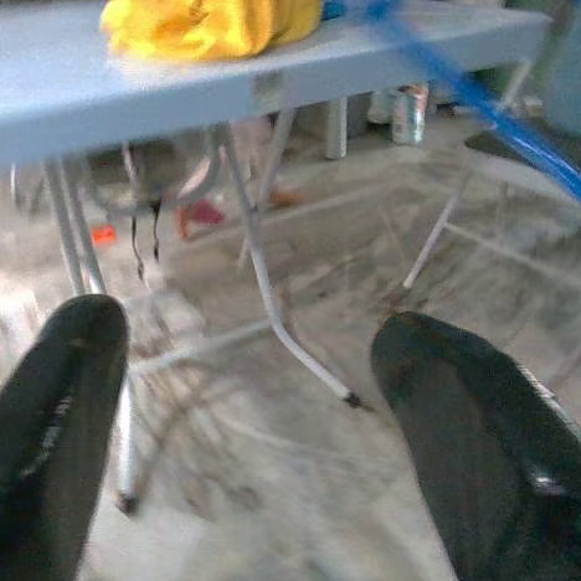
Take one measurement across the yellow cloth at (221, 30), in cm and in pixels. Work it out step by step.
Physical size ≈ 22.4 cm
Edge pixels: (104, 30), (313, 30)
Apparent size = 313 - 104 = 209 px
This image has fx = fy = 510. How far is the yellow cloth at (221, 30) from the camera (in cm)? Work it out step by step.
Depth = focal length * physical size / apparent size = 510 * 22.4 / 209 = 54.7 cm
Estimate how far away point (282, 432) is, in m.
1.010
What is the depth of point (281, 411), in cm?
105.2
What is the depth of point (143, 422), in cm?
105.7
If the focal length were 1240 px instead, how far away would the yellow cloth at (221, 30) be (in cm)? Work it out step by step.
Depth = focal length * physical size / apparent size = 1240 * 22.4 / 209 = 132.9 cm
